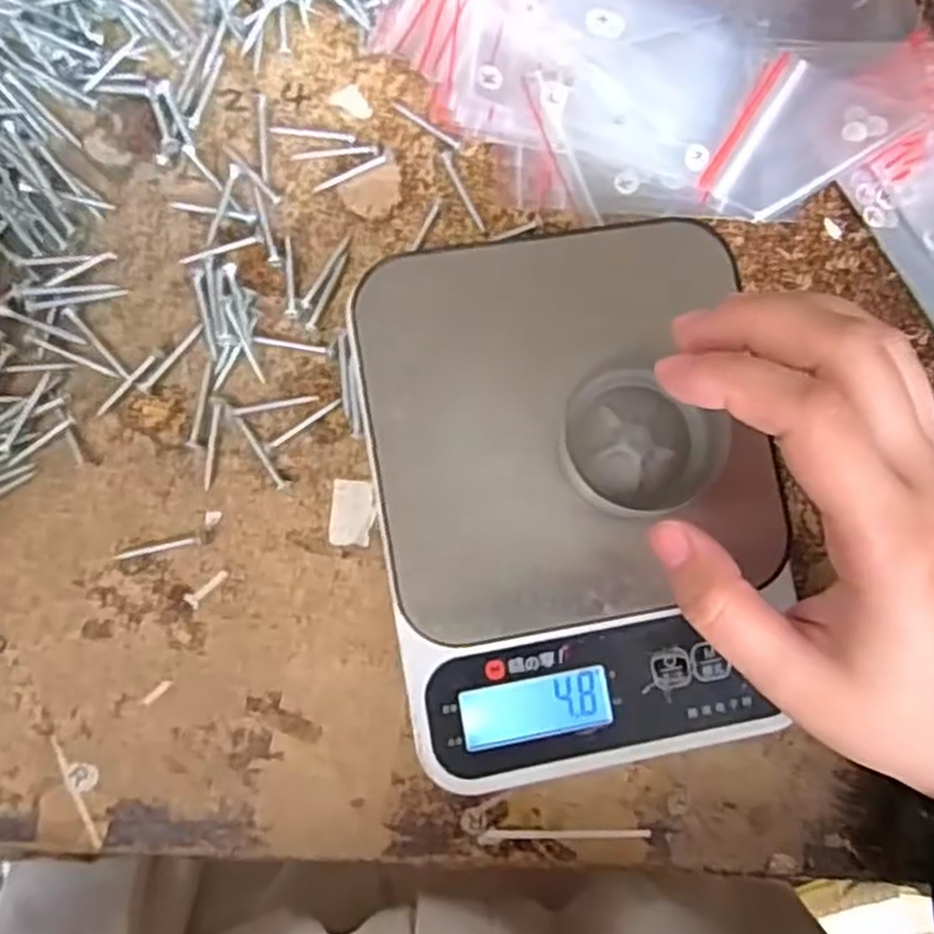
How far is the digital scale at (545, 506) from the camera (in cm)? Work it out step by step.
Edge pixels: (538, 233), (623, 766)
Actual span ~ 19.6 cm
Span in the image = sqrt((623 - 538)**2 + (766 - 233)**2) = 540 px
Focal length ~ 820 px
Depth = focal length * actual span / span in the image = 820 * 19.6 / 540 = 29.8 cm
